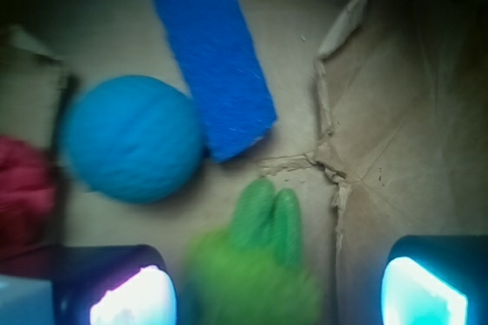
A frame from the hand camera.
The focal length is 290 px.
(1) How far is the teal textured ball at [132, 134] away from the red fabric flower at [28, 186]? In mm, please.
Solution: 44 mm
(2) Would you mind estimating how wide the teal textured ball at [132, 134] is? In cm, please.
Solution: 3.9 cm wide.
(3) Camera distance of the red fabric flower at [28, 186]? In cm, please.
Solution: 8.4 cm or so.
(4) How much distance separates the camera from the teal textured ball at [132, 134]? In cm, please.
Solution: About 7.3 cm.
